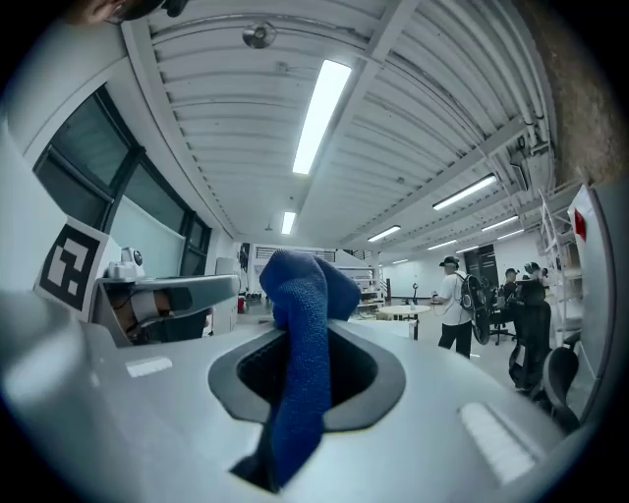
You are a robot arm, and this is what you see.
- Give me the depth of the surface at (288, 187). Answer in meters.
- 2.36 meters.
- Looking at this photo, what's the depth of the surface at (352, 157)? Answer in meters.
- 1.74 meters.
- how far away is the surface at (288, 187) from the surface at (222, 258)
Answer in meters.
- 2.29 meters.
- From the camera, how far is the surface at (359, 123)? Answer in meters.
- 1.26 meters.
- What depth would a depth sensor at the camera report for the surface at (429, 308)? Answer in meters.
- 2.13 meters.
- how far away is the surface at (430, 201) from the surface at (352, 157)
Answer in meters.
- 2.14 meters.
